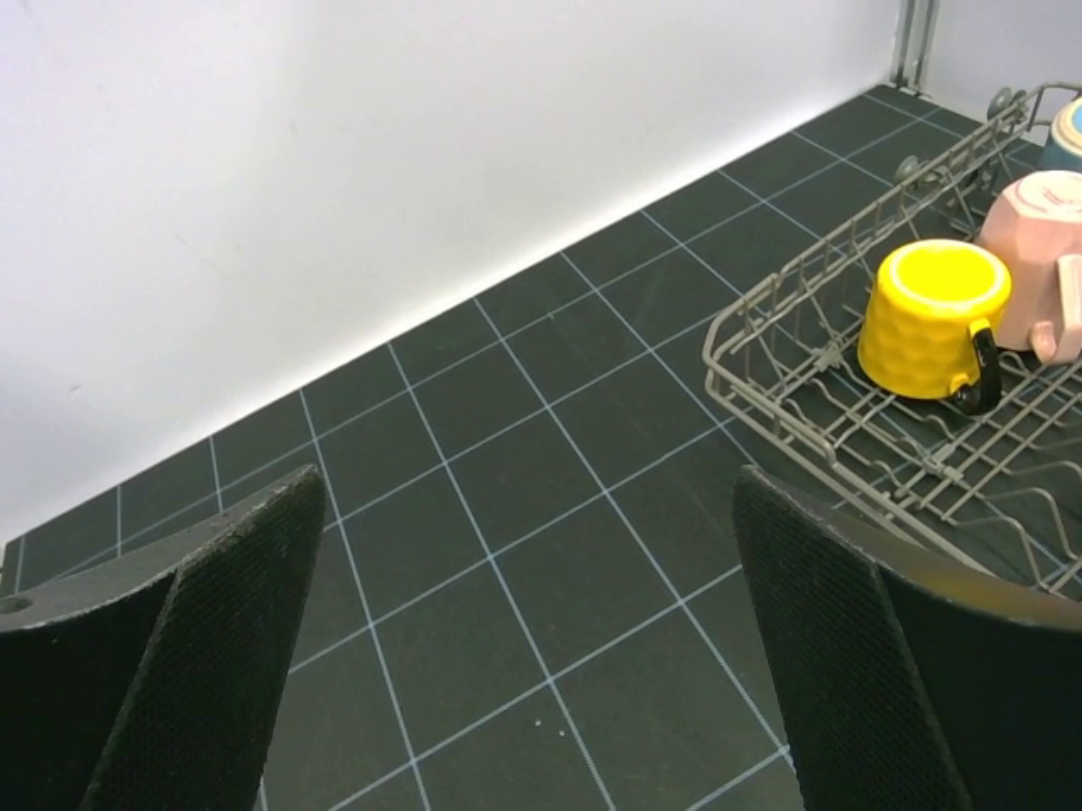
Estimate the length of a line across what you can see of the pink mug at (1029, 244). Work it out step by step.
Actual span: about 12.1 cm
Edge pixels: (1029, 176), (1029, 348)
Span in pixels = 348 - 176 = 172 px
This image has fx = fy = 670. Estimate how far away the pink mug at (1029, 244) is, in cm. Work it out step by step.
Distance = focal length * actual span / span in pixels = 670 * 12.1 / 172 = 47.1 cm
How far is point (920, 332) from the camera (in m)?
0.449
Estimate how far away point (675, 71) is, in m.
0.679
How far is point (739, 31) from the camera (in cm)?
68.2
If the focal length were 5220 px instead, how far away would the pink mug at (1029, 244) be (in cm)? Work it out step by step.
Distance = focal length * actual span / span in pixels = 5220 * 12.1 / 172 = 367.2 cm
